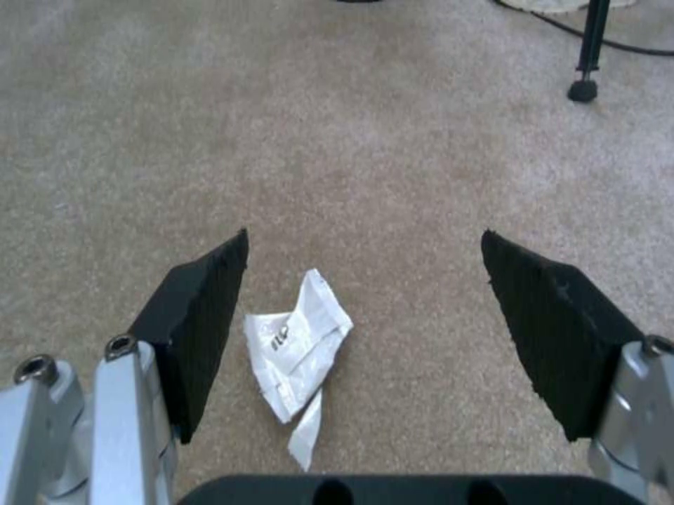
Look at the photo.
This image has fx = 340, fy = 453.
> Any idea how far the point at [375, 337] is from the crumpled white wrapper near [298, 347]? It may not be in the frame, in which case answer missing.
2.6 inches.
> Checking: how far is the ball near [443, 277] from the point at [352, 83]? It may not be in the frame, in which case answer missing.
missing
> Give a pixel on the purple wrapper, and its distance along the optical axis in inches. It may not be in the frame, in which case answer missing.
missing
